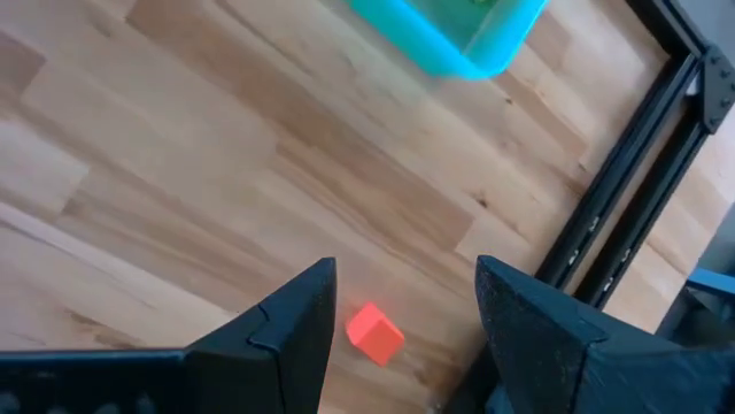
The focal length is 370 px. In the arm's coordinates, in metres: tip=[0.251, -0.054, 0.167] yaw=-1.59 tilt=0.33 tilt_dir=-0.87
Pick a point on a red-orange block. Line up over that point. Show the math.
Red-orange block: at (376, 337)
Where the gripper would land: (327, 197)
Gap right in the image ~ 0.030 m
Gap up in the image ~ -0.104 m
Image right, in the arm's axes = (cos(yaw), sin(yaw)) = (cos(-1.59), sin(-1.59)) = (-0.019, -1.000)
Image up, in the arm's axes = (-sin(yaw), cos(yaw)) = (1.000, -0.019)
Move = gap right * image right + gap up * image up = 0.030 * (-0.019, -1.000) + (-0.104) * (1.000, -0.019) = (-0.105, -0.028) m
Target = tip + move = (0.251, -0.054) + (-0.105, -0.028) = (0.146, -0.082) m
Distance to move = sqrt((-0.105)**2 + (-0.028)**2) = 0.109 m
Already lined up (within 0.02 m)? 0.109 >= 0.02, so no
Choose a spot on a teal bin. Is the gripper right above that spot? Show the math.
Teal bin: at (461, 36)
Where the gripper would land: (327, 197)
Gap right in the image ~ 0.109 m
Gap up in the image ~ 0.128 m
Image right, in the arm's axes = (cos(yaw), sin(yaw)) = (cos(-1.59), sin(-1.59)) = (-0.019, -1.000)
Image up, in the arm's axes = (-sin(yaw), cos(yaw)) = (1.000, -0.019)
Move = gap right * image right + gap up * image up = 0.109 * (-0.019, -1.000) + 0.128 * (1.000, -0.019) = (0.126, -0.111) m
Target = tip + move = (0.251, -0.054) + (0.126, -0.111) = (0.377, -0.165) m
Distance to move = sqrt(0.126**2 + (-0.111)**2) = 0.168 m
Lined up (within 0.02 m)? 0.168 >= 0.02, so no
